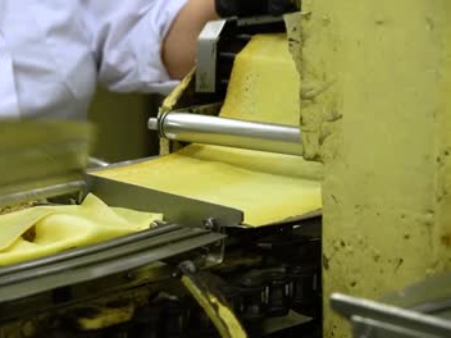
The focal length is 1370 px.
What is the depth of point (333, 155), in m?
1.512
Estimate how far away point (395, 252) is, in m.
1.475
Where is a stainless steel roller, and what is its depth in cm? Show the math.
Position in the image: (227, 132)
Edges: (147, 123), (300, 141)
Apparent span = sqrt((300 - 147)^2 + (141 - 123)^2) = 154 px
Physical span: about 20.0 cm
Distance from the camera = focal length * physical span / apparent span = 1370 * 20.0 / 154 = 177.9 cm
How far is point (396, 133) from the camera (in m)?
1.451
